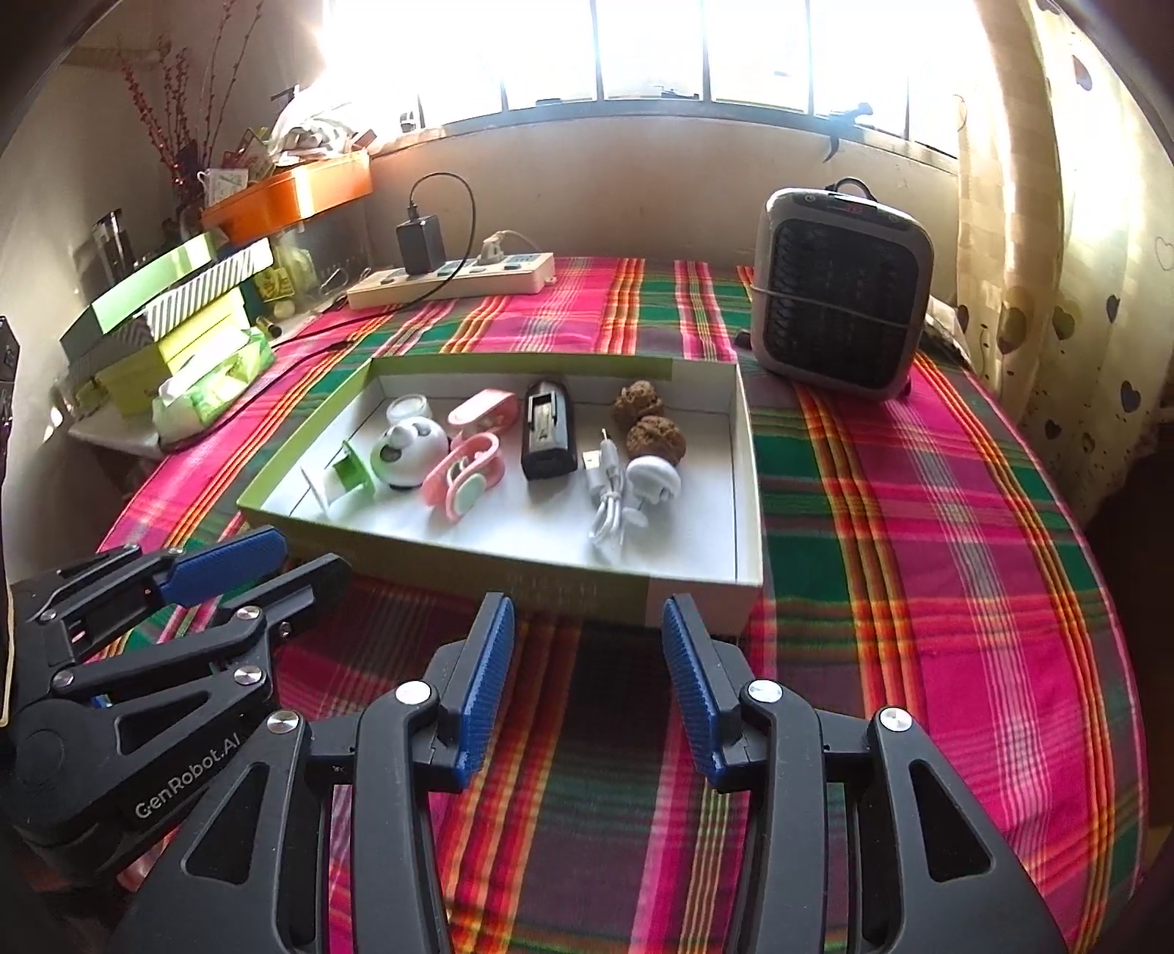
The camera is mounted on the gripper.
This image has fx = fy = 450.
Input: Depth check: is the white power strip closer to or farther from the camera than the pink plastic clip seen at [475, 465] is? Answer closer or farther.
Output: Farther.
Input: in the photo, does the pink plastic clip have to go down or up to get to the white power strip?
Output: Up.
